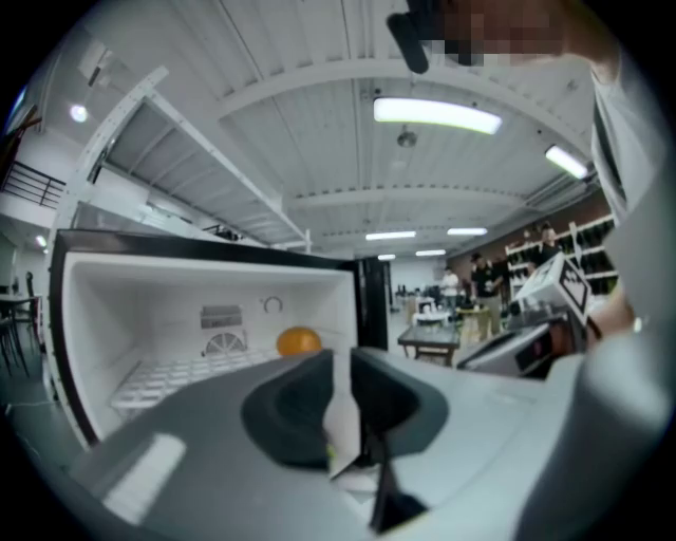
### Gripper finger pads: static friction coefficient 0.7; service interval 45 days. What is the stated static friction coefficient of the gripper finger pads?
The stated static friction coefficient of the gripper finger pads is 0.7.

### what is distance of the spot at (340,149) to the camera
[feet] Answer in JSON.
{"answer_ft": 5.5}

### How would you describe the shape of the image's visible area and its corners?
The image has a strong wide-angle, fisheye appearance with dark, rounded corners.

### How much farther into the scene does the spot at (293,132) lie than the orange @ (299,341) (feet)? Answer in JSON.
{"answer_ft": 3.7}

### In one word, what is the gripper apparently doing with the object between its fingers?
Grasping

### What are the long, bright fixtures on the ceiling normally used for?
They are normally used to illuminate the room.

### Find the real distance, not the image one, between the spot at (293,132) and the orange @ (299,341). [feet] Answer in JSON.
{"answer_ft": 6.6}

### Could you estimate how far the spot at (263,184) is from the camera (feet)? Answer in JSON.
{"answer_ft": 5.9}

